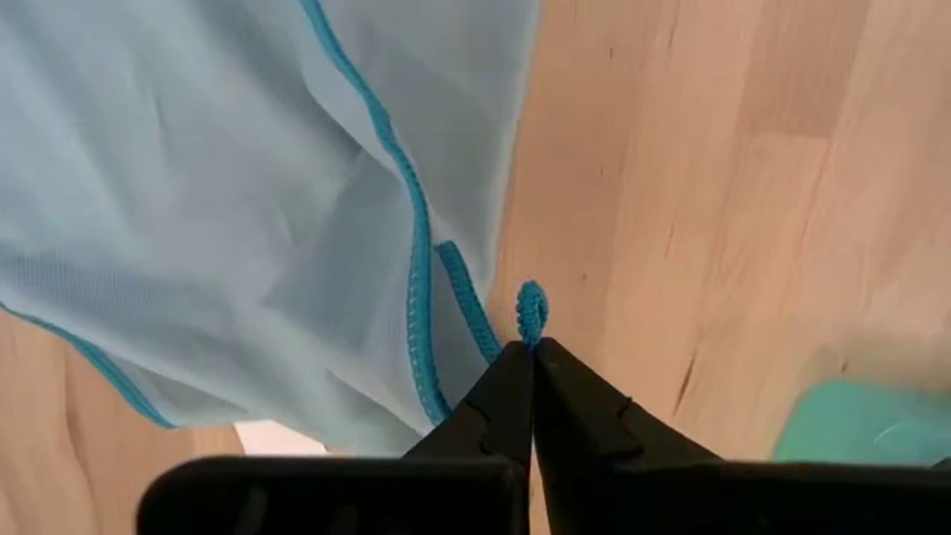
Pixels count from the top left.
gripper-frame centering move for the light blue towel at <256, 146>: Left 98 millimeters and up 38 millimeters.
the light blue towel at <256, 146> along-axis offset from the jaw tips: 97 millimeters.
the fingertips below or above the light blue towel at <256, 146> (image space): Below.
